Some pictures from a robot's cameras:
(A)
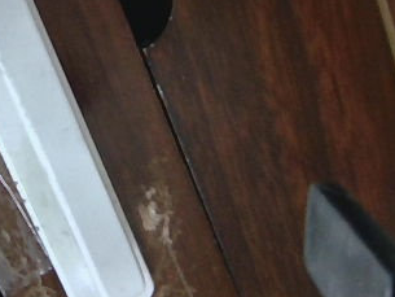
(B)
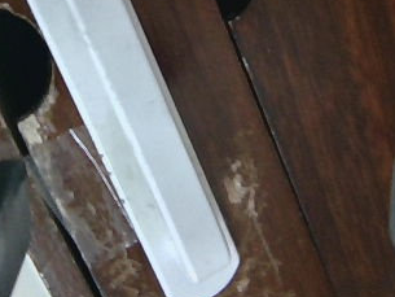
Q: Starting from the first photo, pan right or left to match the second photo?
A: left
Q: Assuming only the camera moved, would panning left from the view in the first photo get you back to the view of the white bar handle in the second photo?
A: yes
